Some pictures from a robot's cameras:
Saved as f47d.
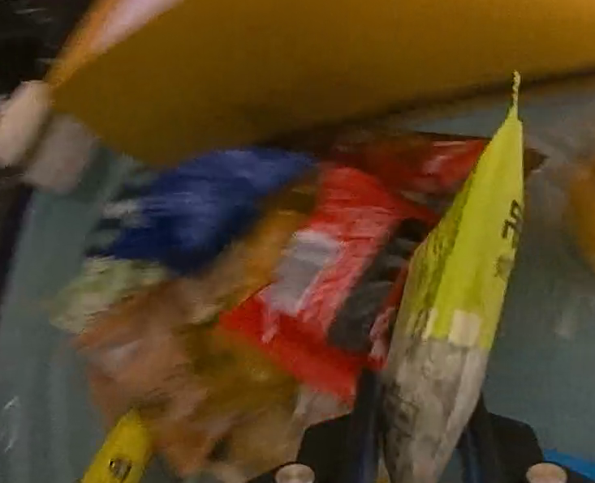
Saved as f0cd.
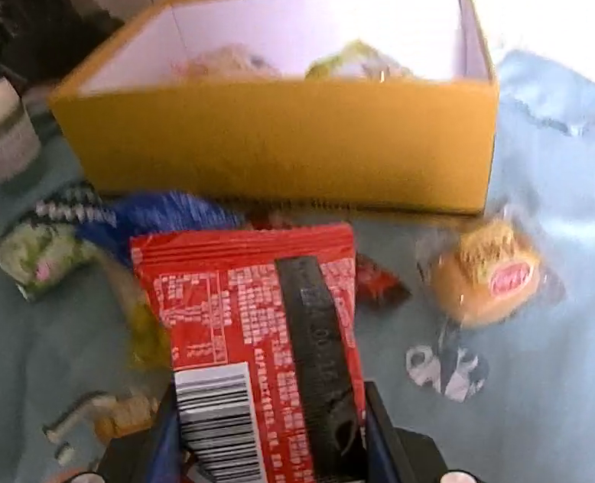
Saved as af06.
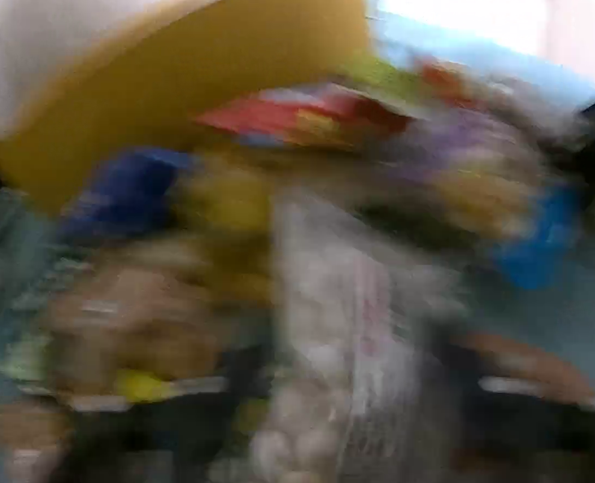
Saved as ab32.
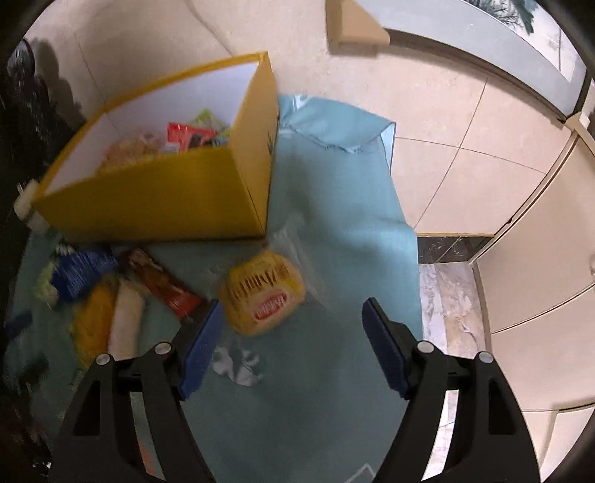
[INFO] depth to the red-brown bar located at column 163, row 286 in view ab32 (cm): 18.9
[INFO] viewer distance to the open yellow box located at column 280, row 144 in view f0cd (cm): 30.8
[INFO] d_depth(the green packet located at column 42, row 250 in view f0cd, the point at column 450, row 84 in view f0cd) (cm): 11.2
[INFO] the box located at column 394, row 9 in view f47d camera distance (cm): 17.3
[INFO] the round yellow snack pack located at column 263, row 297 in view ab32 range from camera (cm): 16.1
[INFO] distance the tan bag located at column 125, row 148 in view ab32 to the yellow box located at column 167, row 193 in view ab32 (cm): 23.6
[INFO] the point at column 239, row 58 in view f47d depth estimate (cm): 21.6
